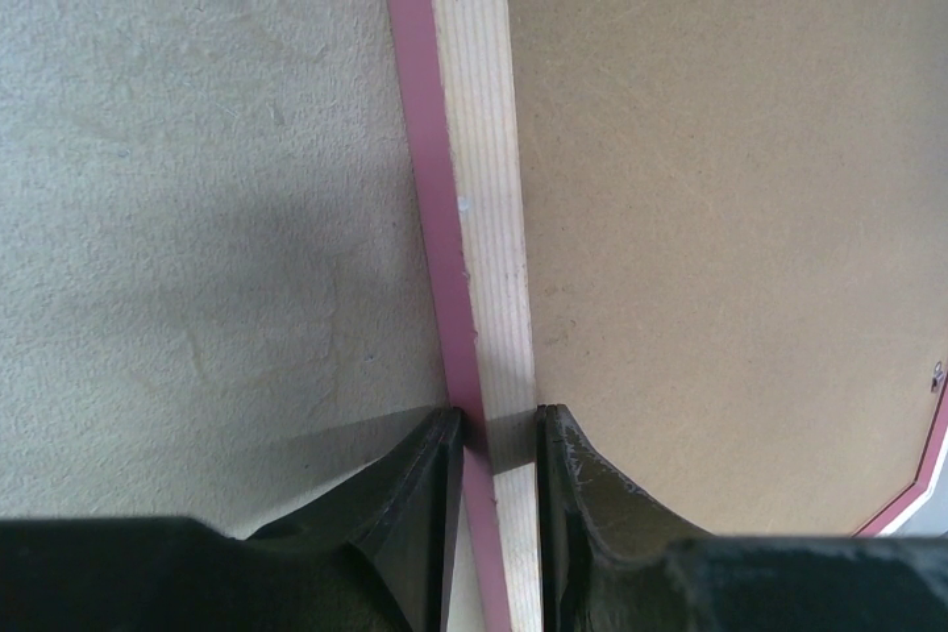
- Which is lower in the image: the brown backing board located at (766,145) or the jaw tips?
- The jaw tips are lower in the image.
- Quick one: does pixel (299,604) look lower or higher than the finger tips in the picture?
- In the picture, pixel (299,604) appears lower than the finger tips.
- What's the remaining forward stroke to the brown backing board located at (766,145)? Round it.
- Around 9 cm to go.
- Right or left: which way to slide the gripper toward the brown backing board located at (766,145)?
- I'd say right.
